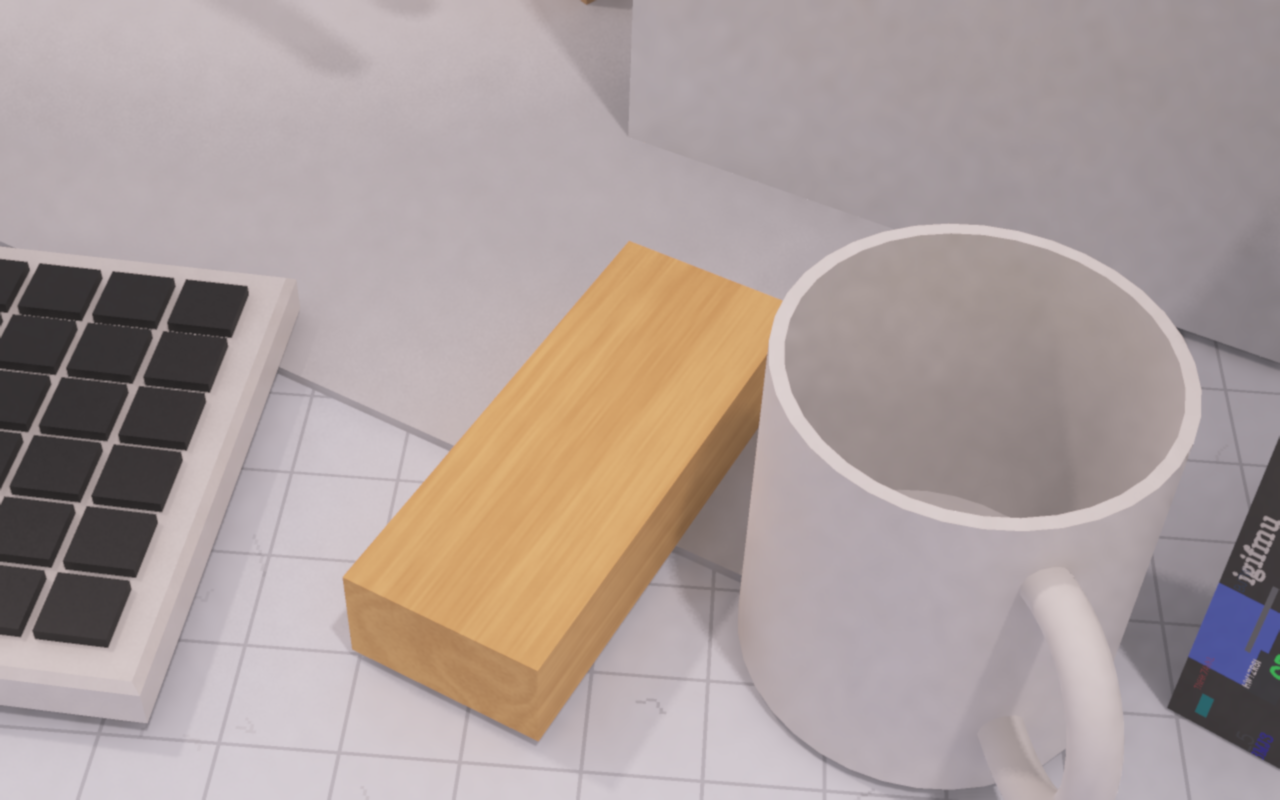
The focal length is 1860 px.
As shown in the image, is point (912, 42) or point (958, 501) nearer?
point (958, 501)

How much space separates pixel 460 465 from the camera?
41.6 cm

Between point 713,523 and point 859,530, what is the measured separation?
0.100 metres

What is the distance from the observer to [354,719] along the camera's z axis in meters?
0.403

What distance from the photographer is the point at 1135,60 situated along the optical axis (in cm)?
44.7

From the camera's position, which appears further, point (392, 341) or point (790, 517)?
point (392, 341)

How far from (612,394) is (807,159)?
0.117 meters

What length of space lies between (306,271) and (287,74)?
0.291 ft

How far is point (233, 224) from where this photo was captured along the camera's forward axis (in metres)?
0.509

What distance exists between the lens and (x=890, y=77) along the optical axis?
0.484m

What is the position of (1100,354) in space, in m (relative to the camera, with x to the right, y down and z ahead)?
(0.097, -0.010, 0.389)

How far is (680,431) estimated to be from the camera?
425mm

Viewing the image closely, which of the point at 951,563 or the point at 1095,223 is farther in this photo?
the point at 1095,223

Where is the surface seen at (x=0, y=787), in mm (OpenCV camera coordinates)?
(-134, 81, 388)

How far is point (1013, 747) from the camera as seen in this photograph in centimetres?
37.0

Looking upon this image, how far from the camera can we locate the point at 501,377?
18.57 inches

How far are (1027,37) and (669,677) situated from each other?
18.0 centimetres
